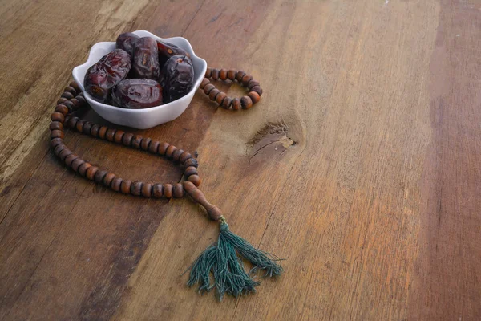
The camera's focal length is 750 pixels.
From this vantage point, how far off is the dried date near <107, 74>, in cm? It's about 55.9 cm away.
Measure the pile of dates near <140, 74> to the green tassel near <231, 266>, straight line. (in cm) About 16.7 cm.
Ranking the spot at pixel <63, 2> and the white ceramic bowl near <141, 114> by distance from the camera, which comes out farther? Farther: the spot at pixel <63, 2>
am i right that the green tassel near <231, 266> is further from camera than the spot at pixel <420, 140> no
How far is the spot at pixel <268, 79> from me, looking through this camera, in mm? Close to 645 mm.
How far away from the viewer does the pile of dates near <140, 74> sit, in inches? Approximately 22.6 in.
